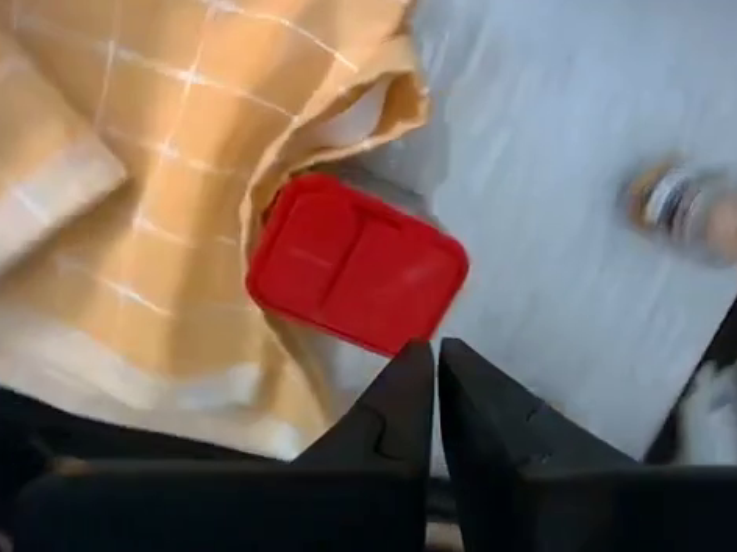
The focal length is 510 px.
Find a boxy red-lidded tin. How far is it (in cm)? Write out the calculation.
Pixel: (359, 270)
Opposite edges: (264, 226), (444, 312)
Apparent size = √((444 − 264)² + (312 − 226)²) = 199 px
Real size ≈ 6.2 cm
Distance = focal length × real size ÷ apparent size = 510 × 6.2 ÷ 199 = 15.9 cm
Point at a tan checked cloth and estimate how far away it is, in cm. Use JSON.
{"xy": [119, 328], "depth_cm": 21.5}
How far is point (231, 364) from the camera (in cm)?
23.4
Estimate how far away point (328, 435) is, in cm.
6.6
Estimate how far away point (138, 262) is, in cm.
20.8
